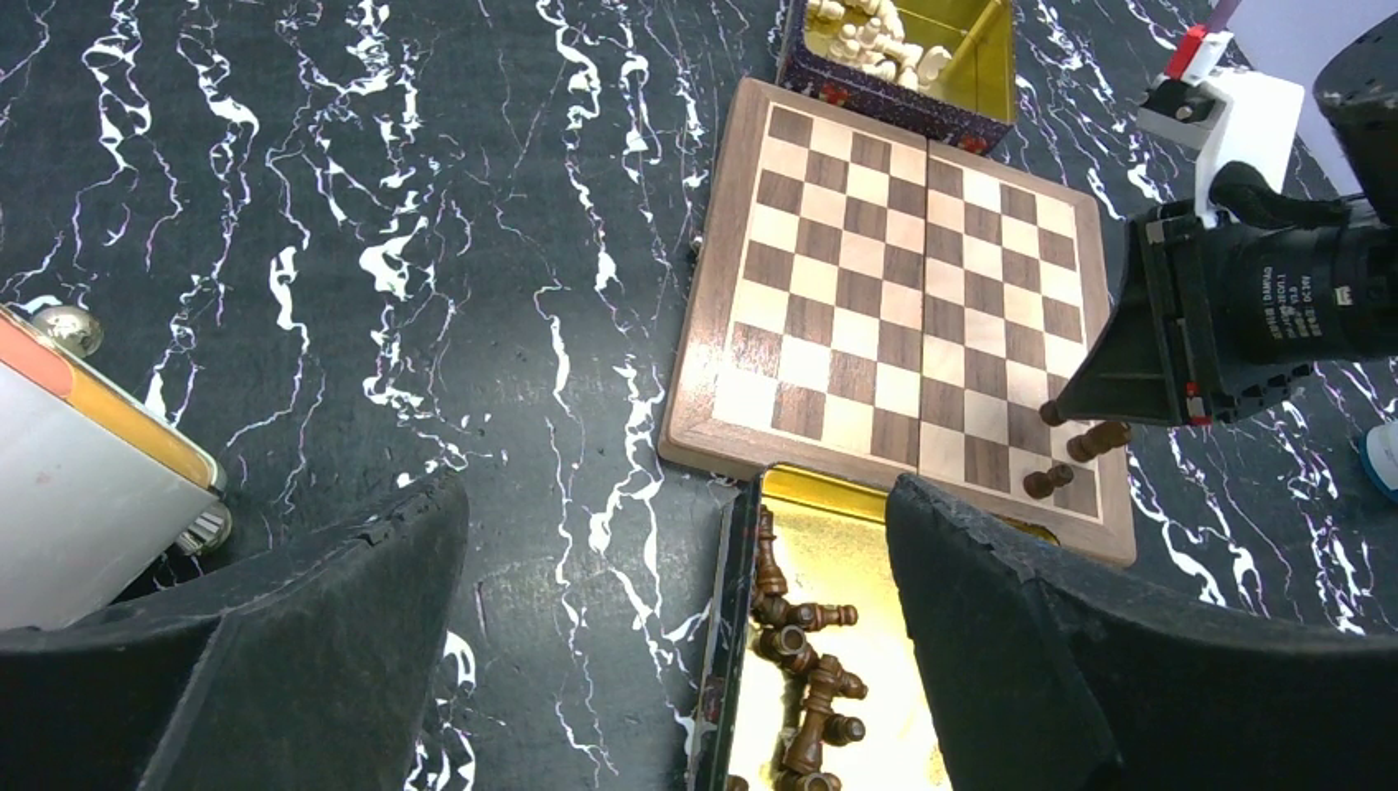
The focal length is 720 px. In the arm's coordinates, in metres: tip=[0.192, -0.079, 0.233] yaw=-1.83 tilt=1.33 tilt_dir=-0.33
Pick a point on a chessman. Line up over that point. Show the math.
Chessman: pixel (788, 618)
Where the gripper would land: (565, 630)
Gap right in the image ~ 0.107 m
Gap up in the image ~ 0.006 m
Image right, in the arm's axes = (cos(yaw), sin(yaw)) = (cos(-1.83), sin(-1.83)) = (-0.256, -0.967)
Image up, in the arm's axes = (-sin(yaw), cos(yaw)) = (0.967, -0.256)
Move = gap right * image right + gap up * image up = 0.107 * (-0.256, -0.967) + 0.006 * (0.967, -0.256) = (-0.022, -0.105) m
Target = tip + move = (0.192, -0.079) + (-0.022, -0.105) = (0.170, -0.184) m
Length of the move = sqrt((-0.022)**2 + (-0.105)**2) = 0.107 m
Already lined up (within 0.02 m)? 0.107 >= 0.02, so no
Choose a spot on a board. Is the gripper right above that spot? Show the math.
Board: pixel (896, 313)
Where the gripper would land: (565, 630)
Gap right in the image ~ 0.186 m
Gap up in the image ~ 0.190 m
Image right, in the arm's axes = (cos(yaw), sin(yaw)) = (cos(-1.83), sin(-1.83)) = (-0.256, -0.967)
Image up, in the arm's axes = (-sin(yaw), cos(yaw)) = (0.967, -0.256)
Move = gap right * image right + gap up * image up = 0.186 * (-0.256, -0.967) + 0.190 * (0.967, -0.256) = (0.136, -0.229) m
Target = tip + move = (0.192, -0.079) + (0.136, -0.229) = (0.328, -0.308) m
Length of the move = sqrt(0.136**2 + (-0.229)**2) = 0.266 m
Lined up (within 0.02 m)? 0.266 >= 0.02, so no
